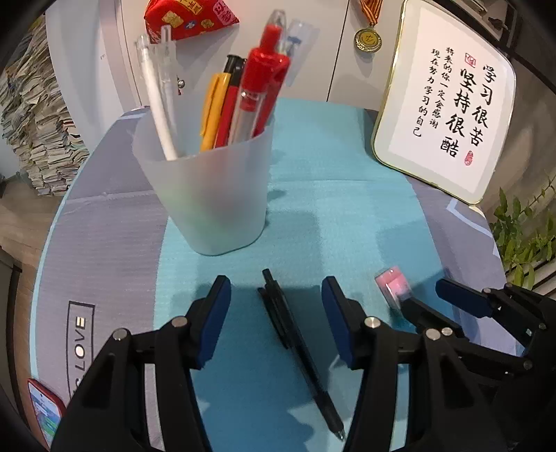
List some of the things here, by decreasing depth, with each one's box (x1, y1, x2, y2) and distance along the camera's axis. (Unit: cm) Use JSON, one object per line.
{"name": "pink eraser", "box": [375, 266, 411, 310], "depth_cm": 13.9}
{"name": "black pen", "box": [258, 269, 345, 441], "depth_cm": 13.3}
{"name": "frosted plastic cup", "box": [132, 94, 273, 256], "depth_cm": 10.2}
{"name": "red pen", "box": [214, 55, 245, 148], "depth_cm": 10.1}
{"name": "yellow pen", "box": [200, 55, 239, 152], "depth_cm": 9.9}
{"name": "white pen", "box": [136, 34, 179, 161], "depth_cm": 9.0}
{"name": "red pen", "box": [228, 10, 285, 144], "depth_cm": 4.9}

